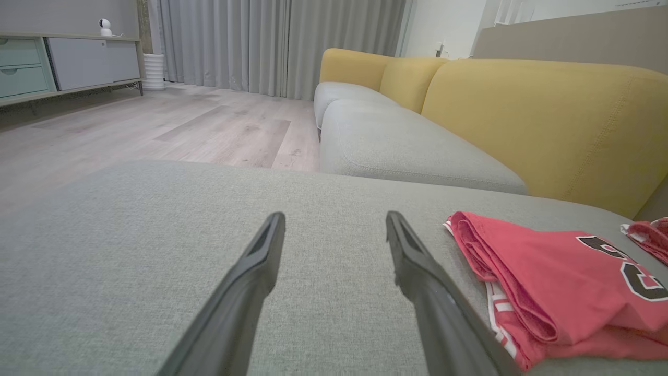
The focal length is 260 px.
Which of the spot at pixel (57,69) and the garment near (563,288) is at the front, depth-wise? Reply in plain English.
The garment near (563,288) is nearer the lens.
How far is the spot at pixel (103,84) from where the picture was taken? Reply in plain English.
74.9 inches, roughly.
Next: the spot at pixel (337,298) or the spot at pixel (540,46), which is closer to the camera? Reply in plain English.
The spot at pixel (337,298) is closest.
